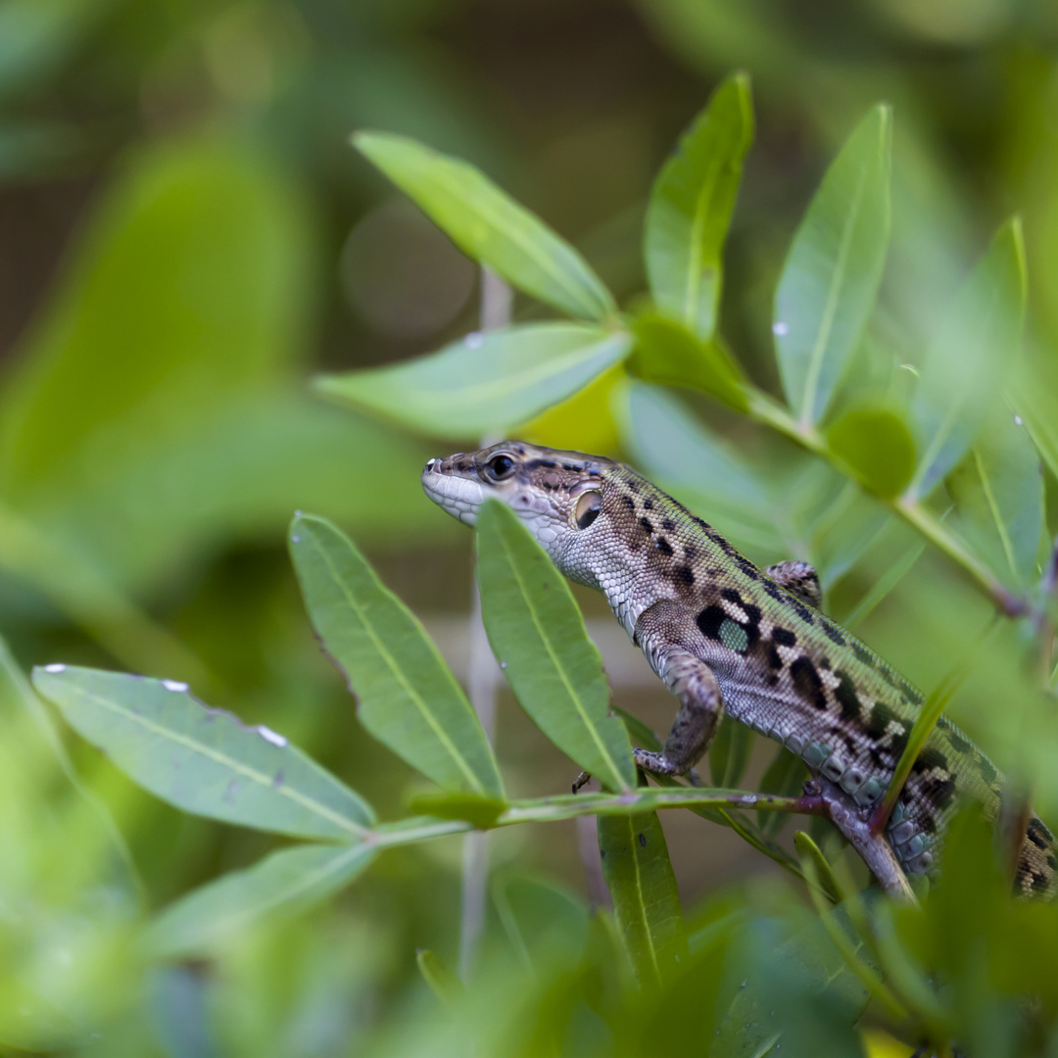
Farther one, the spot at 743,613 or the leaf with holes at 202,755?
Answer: the spot at 743,613
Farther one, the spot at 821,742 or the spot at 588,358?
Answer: the spot at 821,742
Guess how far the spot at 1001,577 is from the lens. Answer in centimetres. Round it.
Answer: 12 centimetres
